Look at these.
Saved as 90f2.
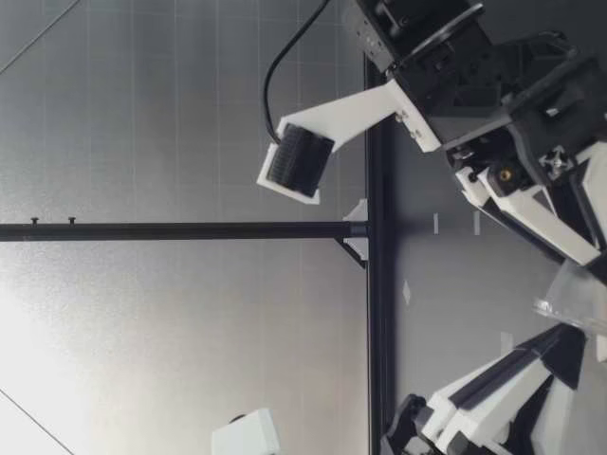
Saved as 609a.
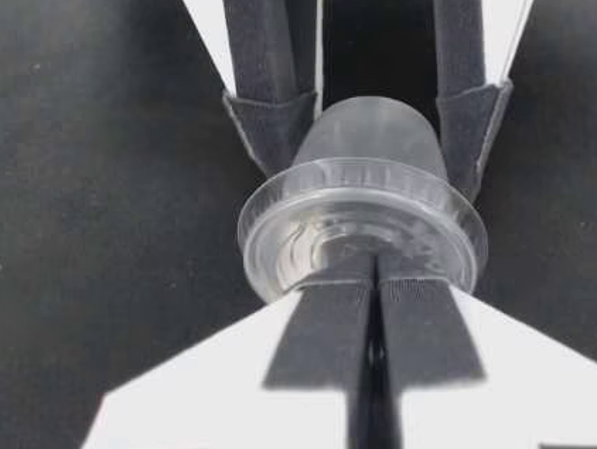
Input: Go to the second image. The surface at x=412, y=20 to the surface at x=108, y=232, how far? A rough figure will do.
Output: roughly 84mm
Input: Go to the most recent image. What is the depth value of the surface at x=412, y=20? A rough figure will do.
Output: Maybe 210mm.
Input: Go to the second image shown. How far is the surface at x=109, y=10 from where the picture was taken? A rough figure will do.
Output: Roughly 219mm.
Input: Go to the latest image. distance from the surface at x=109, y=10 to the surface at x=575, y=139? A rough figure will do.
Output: The distance is about 113mm.
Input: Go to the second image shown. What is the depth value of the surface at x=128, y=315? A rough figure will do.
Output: Depth: 191mm.
